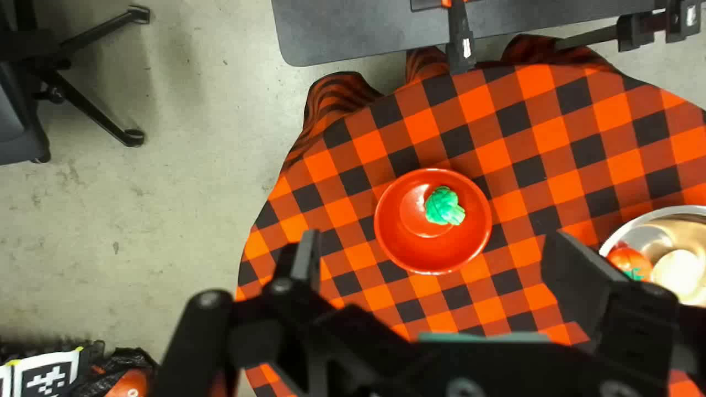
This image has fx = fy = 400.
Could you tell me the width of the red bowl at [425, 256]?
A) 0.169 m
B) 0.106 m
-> A) 0.169 m
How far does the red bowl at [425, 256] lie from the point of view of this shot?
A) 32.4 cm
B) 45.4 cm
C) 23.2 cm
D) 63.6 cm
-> D) 63.6 cm
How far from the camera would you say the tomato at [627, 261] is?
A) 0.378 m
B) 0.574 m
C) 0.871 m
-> B) 0.574 m
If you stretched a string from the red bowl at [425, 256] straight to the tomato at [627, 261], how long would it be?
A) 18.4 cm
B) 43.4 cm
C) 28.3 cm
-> C) 28.3 cm
